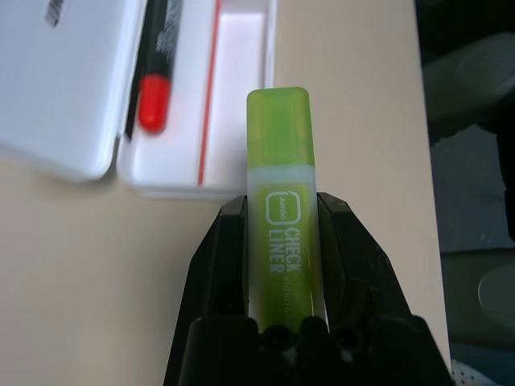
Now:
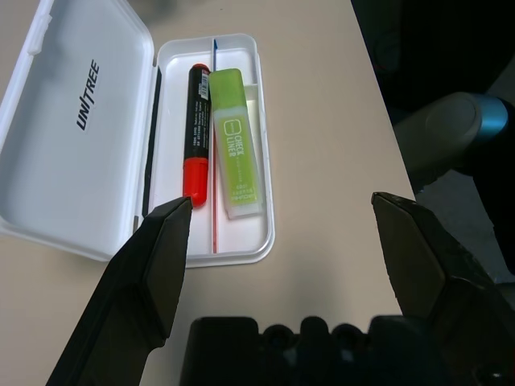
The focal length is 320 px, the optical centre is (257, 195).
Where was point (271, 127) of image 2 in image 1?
[280, 51]
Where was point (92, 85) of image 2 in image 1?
out of view
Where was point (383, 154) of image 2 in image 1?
[402, 97]
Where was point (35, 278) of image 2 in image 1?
[12, 191]
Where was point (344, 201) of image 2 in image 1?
[348, 145]
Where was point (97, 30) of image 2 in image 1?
out of view
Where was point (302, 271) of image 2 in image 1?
hidden
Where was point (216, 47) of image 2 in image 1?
out of view
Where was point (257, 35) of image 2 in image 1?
out of view
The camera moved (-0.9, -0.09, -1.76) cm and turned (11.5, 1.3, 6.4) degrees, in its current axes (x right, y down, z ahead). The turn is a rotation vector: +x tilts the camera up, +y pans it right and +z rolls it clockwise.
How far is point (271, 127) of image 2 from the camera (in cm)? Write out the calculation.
Same point in image 1: (280, 51)
Lens distortion: small
Corrected for the turn = (280, 51) rotated by (-11.5, -1.3, -6.4) degrees = (260, 122)
Disparity in x = 260 - 271 = -11 px
Pixels from centre = 260 - 257 = 3 px
Depth = (focal length * move right - pixels from centre * move ahead) / disparity = (320 * (-0.9) - 3 * (-1.76)) / (-11) = (-288 - (-5.28)) / (-11) = -282.72 / (-11) = 25.7 cm
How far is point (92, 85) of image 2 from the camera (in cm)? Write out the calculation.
Same point in image 1: out of view, so can't triangulate
Depth: about 19.8 cm
